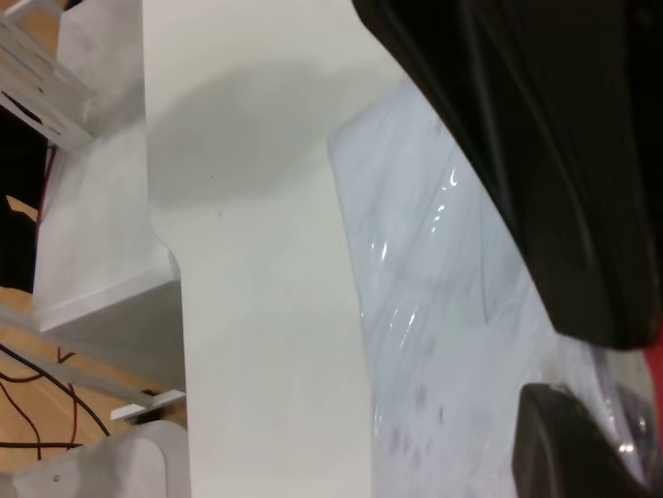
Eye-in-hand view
Q1. camera distance: the spot at 67,104 less than the spot at 319,299? Reply YES or NO.
A1. NO

Q2. Which one is more distant from the lens: the spot at 575,461 or the spot at 137,355?
A2. the spot at 137,355

Q3. Could you estimate how far the spot at 111,288 is from the camera? In inches, please.
A3. about 37.8 in

Q4. distance from camera to the spot at 171,409? In inches, please.
A4. about 50.9 in

Q5. Find the depth of the spot at 50,132. In inches, please.
A5. about 44.5 in

